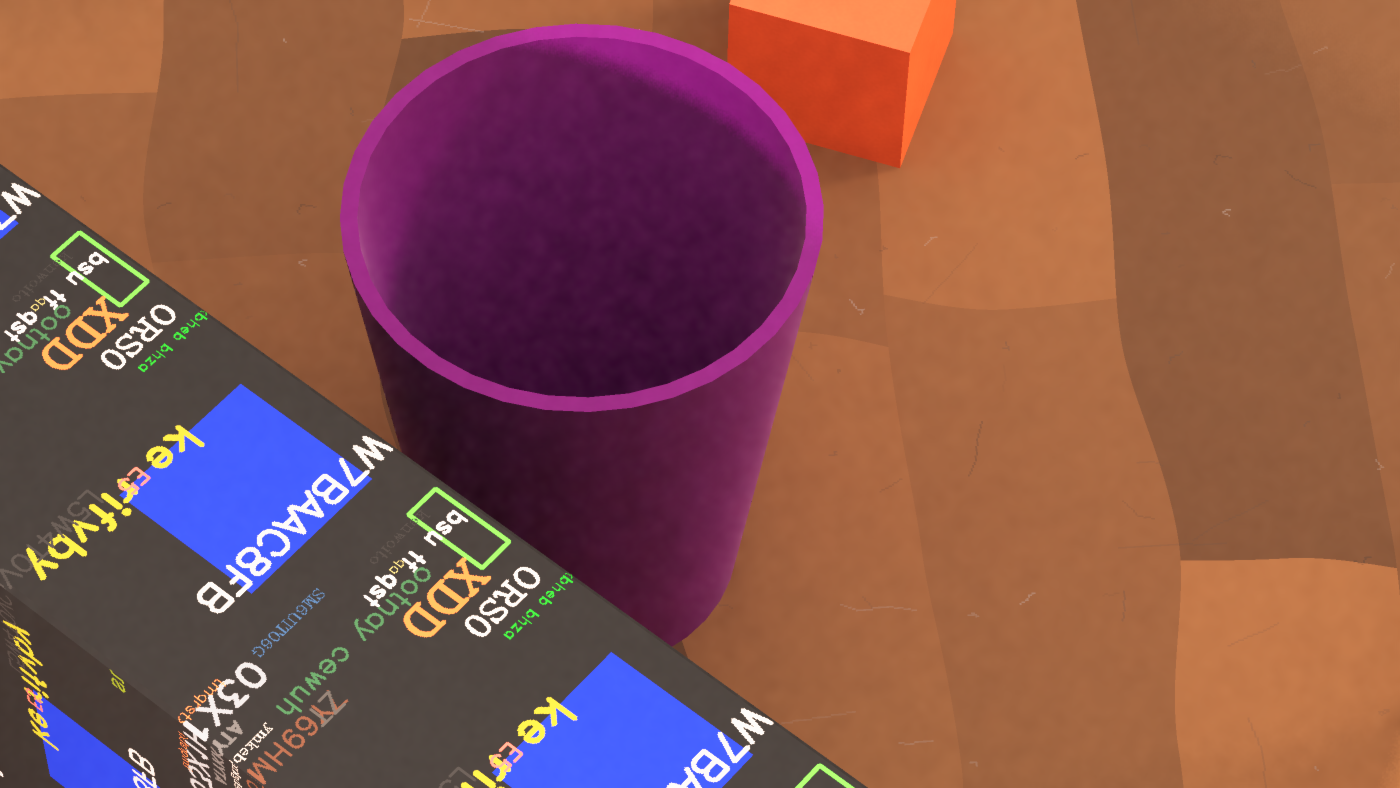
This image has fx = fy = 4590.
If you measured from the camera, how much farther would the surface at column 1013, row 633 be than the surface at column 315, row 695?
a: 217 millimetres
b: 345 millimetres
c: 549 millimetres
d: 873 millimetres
a: 217 millimetres
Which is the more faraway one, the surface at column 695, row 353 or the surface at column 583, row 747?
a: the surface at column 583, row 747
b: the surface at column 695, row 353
b: the surface at column 695, row 353
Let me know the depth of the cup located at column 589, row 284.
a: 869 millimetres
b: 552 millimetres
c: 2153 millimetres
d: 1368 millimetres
a: 869 millimetres
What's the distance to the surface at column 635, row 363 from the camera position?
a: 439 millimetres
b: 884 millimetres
b: 884 millimetres
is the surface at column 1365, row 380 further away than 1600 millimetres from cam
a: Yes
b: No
b: No
